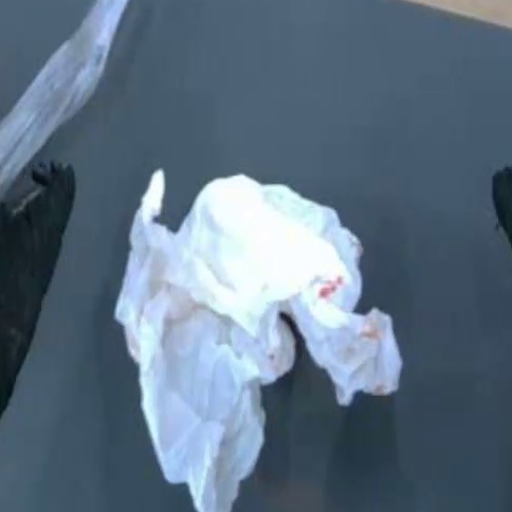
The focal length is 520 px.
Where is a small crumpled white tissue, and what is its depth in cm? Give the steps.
Location: (244, 310)
Edges: (134, 361), (361, 292)
Size in the image = sqrt((361 - 134)^2 + (361 - 292)^2) = 237 px
True size: about 4.9 cm
Depth = focal length * true size / size in the image = 520 * 4.9 / 237 = 10.8 cm
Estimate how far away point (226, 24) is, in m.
0.186
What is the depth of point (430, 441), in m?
0.139
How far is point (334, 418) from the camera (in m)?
0.137
